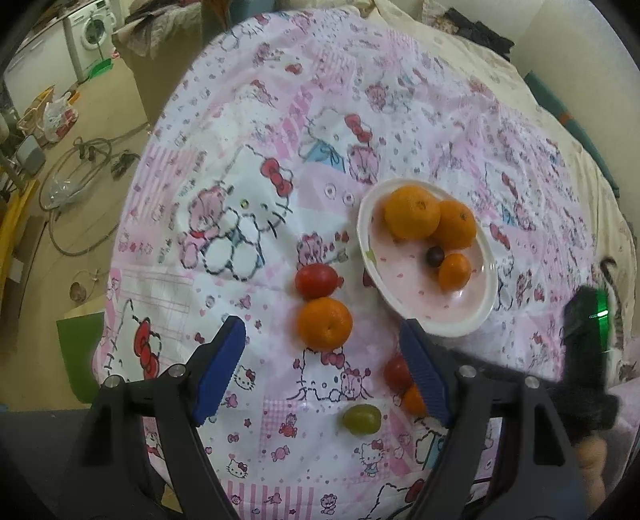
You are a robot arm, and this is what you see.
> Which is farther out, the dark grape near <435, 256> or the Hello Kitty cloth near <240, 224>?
The dark grape
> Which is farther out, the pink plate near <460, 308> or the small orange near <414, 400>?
The pink plate
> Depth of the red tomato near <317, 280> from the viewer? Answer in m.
About 0.203 m
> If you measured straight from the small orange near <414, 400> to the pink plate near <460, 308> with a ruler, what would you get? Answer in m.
About 0.121 m
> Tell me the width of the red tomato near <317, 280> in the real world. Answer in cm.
About 3.8 cm
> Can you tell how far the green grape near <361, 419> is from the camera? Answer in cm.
About 16.7 cm
